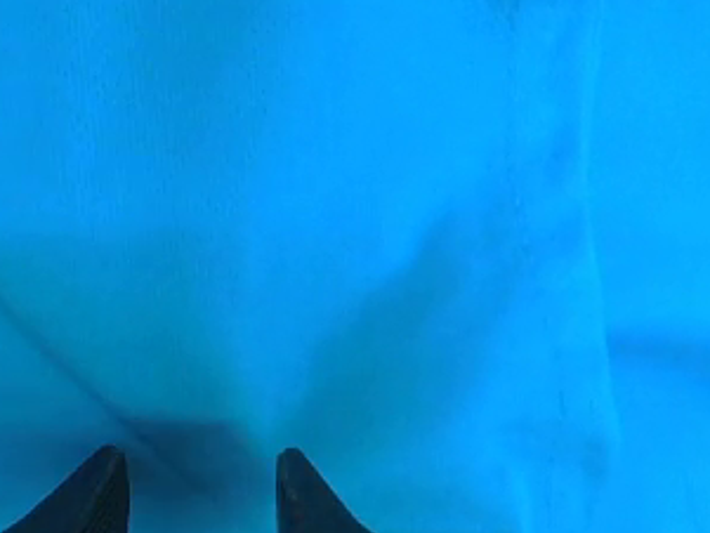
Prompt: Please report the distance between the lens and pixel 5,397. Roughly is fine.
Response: 16 cm

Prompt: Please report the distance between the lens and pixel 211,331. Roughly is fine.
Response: 16 cm

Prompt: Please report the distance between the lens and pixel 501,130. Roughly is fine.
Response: 18 cm

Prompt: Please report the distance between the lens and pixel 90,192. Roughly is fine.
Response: 15 cm

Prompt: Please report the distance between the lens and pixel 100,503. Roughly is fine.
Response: 12 cm

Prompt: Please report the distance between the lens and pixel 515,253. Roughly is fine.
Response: 18 cm

